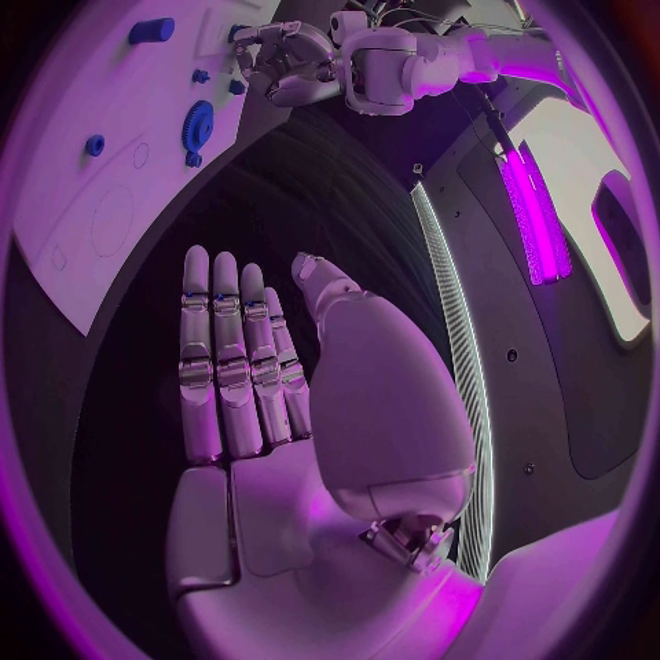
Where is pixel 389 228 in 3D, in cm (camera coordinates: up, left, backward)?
(65.4, -52.5, -136.5)

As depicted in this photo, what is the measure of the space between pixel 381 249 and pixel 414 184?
2395 millimetres

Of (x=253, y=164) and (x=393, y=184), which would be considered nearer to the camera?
(x=253, y=164)

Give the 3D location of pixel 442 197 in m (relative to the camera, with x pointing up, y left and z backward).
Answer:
(1.399, -1.544, -1.923)

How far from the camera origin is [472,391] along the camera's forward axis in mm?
1047

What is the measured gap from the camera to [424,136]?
6.465 ft

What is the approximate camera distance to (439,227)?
1.836 metres

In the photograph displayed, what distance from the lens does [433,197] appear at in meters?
2.080

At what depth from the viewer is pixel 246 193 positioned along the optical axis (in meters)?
0.622

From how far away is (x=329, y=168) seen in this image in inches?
45.65

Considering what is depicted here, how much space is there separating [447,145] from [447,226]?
4.585 feet

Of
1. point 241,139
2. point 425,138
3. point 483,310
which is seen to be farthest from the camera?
point 425,138

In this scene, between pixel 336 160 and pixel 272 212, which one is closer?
pixel 272 212

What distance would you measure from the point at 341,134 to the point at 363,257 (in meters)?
1.891

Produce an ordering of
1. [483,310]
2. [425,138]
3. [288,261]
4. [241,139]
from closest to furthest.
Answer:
[241,139] < [288,261] < [483,310] < [425,138]

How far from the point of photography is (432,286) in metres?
1.527

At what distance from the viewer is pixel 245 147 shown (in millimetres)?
370

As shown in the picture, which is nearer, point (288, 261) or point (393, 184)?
point (288, 261)

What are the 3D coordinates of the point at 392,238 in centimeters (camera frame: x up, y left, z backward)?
(56.9, -52.6, -132.3)

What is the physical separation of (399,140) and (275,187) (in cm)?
261.6

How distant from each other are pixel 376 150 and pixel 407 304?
2.396m

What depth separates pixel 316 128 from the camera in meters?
1.436

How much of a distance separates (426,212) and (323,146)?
1611 millimetres
